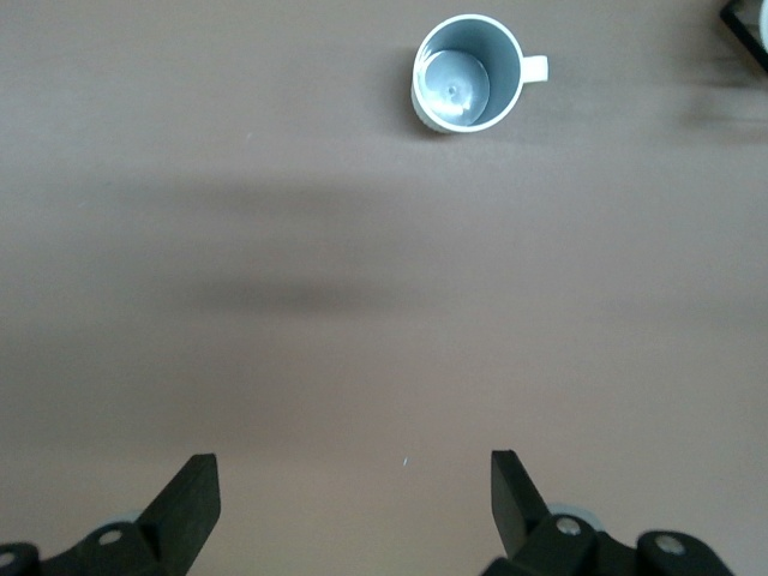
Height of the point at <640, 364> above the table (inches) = 0.0
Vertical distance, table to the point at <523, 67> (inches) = 3.5
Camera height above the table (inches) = 18.3
